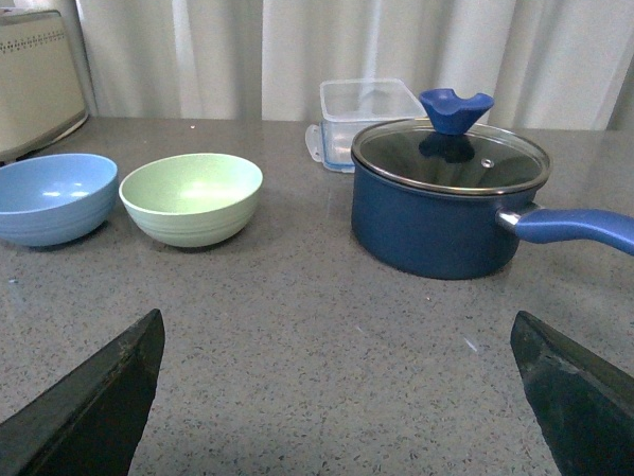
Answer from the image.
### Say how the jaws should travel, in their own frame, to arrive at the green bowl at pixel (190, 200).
Left 12.3 cm; down 13.5 cm; forward 33.4 cm

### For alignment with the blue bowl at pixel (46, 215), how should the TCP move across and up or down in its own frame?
Left 22.2 cm; down 10.2 cm

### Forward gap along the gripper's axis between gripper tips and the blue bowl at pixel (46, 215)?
23.8 cm

